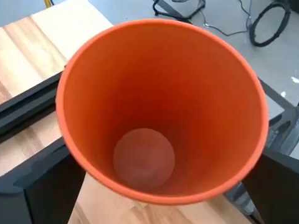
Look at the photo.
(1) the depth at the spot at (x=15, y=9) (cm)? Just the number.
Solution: 141.1
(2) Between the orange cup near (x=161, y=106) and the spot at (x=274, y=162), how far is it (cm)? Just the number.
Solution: 7.3
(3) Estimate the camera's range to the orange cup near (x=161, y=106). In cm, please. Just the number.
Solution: 13.4
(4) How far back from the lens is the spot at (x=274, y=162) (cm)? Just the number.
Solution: 7.7
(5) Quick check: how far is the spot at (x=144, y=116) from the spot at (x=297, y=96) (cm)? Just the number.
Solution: 146.1
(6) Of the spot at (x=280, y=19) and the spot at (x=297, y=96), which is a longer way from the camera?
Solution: spot at (x=280, y=19)
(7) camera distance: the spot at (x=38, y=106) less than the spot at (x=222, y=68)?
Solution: Nope.
